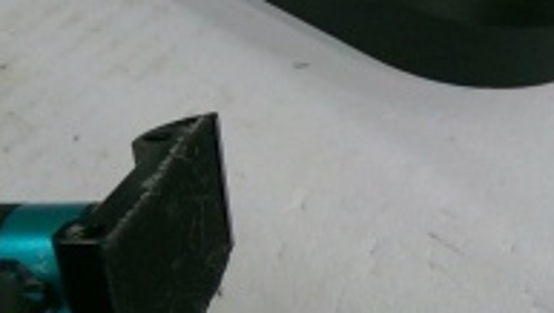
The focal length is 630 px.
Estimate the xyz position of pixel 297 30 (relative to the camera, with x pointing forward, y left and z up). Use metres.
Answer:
(0.263, -0.009, 0.052)

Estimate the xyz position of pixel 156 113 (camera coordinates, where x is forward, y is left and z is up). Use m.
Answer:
(0.236, 0.042, 0.015)

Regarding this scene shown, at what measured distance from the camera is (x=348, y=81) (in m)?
0.24

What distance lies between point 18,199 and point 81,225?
0.14 metres

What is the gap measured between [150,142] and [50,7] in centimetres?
19.8

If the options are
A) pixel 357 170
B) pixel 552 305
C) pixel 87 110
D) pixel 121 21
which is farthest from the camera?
pixel 121 21

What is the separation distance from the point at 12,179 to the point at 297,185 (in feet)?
0.30

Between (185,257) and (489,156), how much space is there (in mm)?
149

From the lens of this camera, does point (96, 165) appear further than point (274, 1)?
No

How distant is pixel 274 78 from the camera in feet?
0.80

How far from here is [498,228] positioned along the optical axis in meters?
0.19

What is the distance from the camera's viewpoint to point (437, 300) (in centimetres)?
18.0

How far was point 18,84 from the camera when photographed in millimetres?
248

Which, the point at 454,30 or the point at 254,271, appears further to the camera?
the point at 454,30

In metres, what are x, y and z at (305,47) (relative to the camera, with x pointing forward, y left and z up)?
(0.256, -0.012, 0.044)

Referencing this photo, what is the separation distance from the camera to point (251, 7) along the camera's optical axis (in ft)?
0.90

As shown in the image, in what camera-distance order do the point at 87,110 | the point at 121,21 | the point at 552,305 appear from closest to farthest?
the point at 552,305
the point at 87,110
the point at 121,21

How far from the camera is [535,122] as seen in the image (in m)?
0.22

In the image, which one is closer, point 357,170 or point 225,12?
point 357,170

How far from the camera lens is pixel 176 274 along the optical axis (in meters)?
0.09

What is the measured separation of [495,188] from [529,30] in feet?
0.19

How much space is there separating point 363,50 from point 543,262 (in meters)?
0.11

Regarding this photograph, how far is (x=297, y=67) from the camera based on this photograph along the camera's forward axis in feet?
0.82
